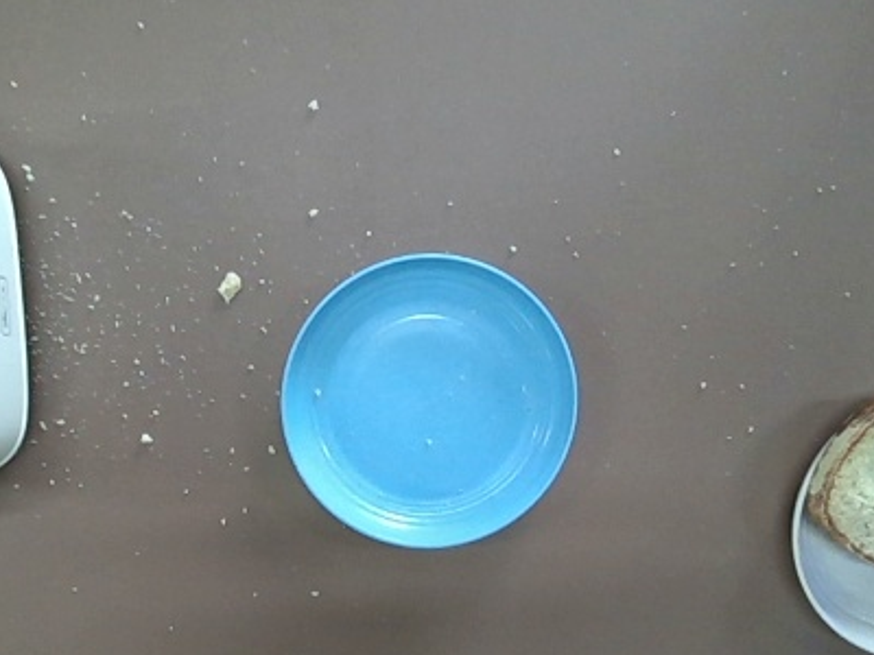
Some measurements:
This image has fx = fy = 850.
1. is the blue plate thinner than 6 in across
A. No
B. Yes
A. No
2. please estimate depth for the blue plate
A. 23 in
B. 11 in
A. 23 in
